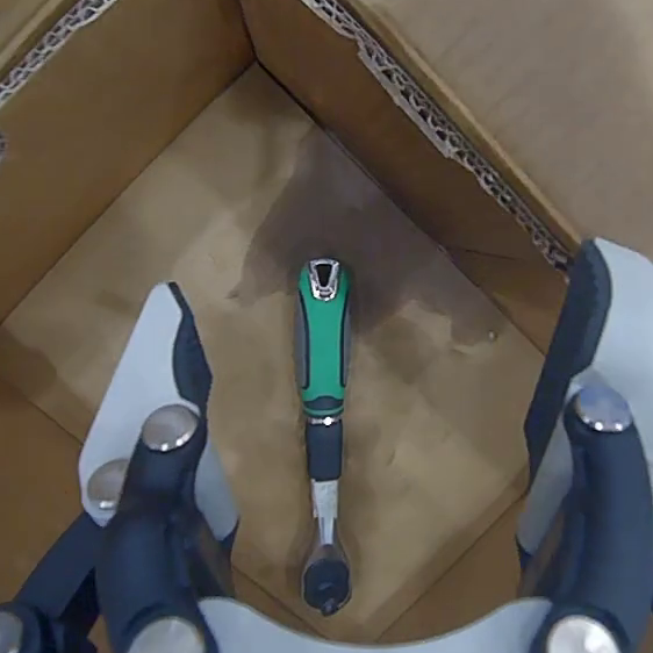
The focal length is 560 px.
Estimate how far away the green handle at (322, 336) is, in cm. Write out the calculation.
Physical size ≈ 8.3 cm
Edge pixels: (322, 258), (322, 417)
Apparent size = 417 - 258 = 159 px
Distance from the camera = focal length × physical size / apparent size = 560 × 8.3 / 159 = 29.2 cm
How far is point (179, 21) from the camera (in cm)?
19.2
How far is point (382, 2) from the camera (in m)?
0.148
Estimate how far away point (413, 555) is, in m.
0.333
